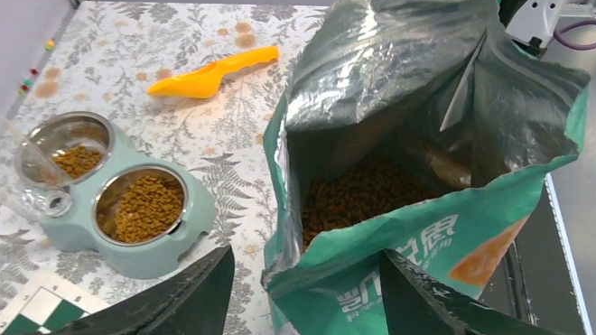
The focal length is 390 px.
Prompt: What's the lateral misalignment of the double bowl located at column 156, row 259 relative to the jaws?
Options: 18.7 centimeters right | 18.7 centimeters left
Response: 18.7 centimeters left

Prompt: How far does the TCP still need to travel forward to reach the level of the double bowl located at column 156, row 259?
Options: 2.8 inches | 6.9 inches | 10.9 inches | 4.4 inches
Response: 6.9 inches

